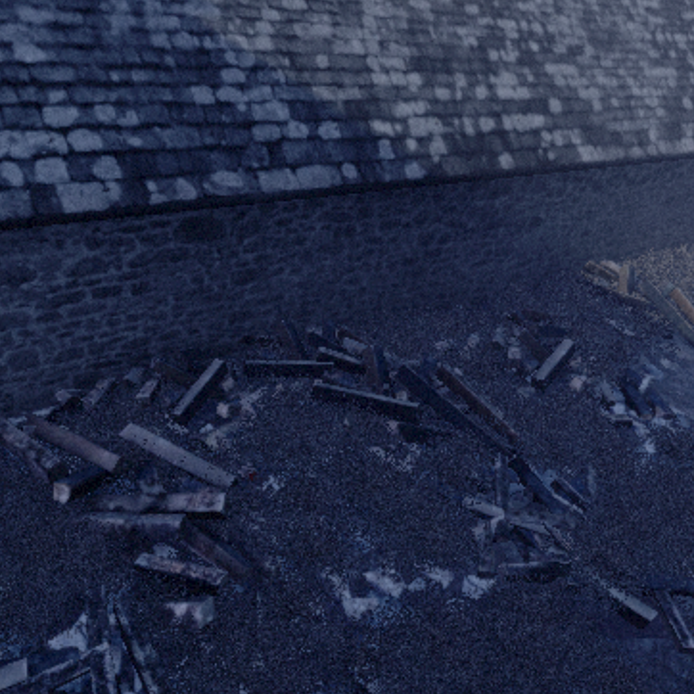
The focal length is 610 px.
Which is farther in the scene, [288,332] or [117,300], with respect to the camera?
[288,332]

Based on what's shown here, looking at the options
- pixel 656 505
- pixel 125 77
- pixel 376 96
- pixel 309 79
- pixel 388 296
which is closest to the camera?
pixel 125 77

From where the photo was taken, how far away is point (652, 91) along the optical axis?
535 inches

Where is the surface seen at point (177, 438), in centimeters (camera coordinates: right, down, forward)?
(-226, 124, 794)

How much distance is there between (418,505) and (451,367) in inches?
129

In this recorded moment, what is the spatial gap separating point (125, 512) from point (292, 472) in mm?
2092

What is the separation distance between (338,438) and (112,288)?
350cm

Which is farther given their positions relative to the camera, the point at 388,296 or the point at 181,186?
the point at 388,296

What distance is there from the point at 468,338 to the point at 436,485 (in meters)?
3.73

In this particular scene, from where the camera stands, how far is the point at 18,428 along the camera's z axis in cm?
756

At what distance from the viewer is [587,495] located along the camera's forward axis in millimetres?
8359

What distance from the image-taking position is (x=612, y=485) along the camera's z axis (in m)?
8.79

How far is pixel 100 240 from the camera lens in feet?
23.7

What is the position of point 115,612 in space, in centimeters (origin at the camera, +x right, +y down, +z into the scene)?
(-225, 259, 560)

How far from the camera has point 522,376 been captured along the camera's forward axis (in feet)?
33.9

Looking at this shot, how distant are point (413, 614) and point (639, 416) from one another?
5895 millimetres

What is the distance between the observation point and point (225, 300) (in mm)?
8804

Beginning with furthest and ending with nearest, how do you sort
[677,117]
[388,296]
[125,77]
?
1. [677,117]
2. [388,296]
3. [125,77]

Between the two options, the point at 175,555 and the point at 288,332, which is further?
the point at 288,332

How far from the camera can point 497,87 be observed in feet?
35.9

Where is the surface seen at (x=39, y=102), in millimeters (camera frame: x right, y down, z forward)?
(-3345, -2605, 6768)

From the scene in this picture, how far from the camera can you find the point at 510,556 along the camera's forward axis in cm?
740

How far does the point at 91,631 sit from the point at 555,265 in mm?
11505
